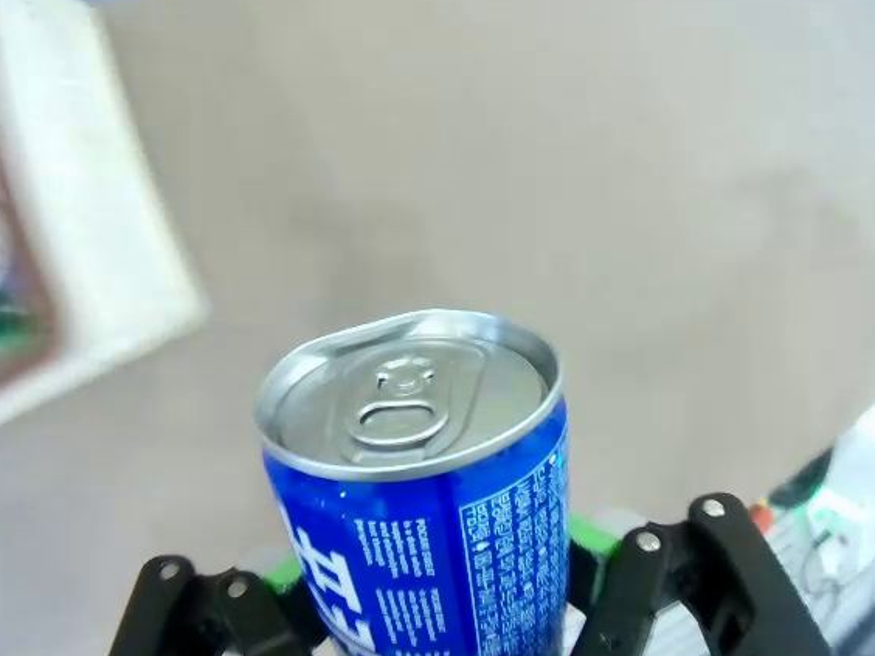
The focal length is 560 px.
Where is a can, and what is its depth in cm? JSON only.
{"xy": [415, 428], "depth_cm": 8.6}
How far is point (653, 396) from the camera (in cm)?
41.7
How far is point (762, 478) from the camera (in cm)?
44.4
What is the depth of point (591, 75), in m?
0.384
